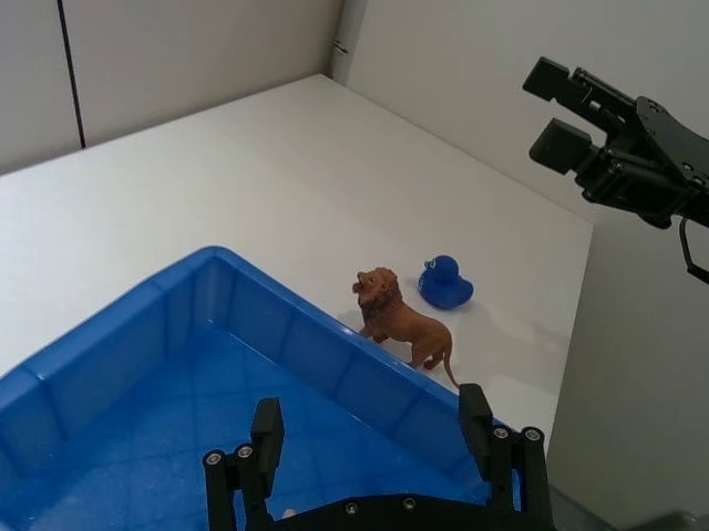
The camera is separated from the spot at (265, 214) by 0.434 m.
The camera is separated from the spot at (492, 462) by 0.150 m.
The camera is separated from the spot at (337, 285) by 0.394 m.
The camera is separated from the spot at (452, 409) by 0.253 m.
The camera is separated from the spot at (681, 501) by 0.764 m.
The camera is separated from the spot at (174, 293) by 0.258 m.
